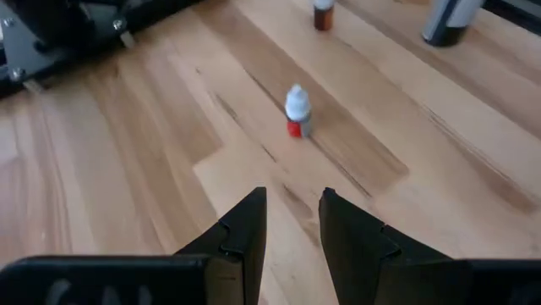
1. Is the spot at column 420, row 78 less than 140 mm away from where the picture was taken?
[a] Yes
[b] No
b
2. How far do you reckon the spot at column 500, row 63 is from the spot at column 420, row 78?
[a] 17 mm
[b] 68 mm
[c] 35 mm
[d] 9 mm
b
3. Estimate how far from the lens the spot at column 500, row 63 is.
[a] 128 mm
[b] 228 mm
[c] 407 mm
b
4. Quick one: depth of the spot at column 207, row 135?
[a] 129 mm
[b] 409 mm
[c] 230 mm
c
